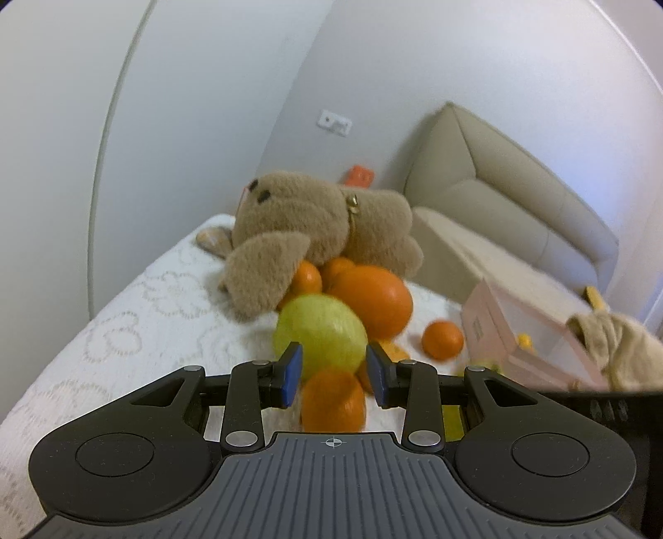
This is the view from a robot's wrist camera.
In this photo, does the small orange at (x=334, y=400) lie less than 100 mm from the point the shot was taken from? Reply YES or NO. NO
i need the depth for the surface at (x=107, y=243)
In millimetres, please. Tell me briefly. That's 467 mm.
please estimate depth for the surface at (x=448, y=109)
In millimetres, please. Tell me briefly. The surface at (x=448, y=109) sits about 1338 mm away.
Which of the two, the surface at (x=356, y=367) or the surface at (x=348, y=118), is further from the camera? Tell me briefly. That would be the surface at (x=348, y=118).
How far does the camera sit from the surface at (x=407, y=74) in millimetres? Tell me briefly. That's 1346 mm.
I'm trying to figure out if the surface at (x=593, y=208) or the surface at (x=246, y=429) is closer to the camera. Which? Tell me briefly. The nearer one is the surface at (x=246, y=429).
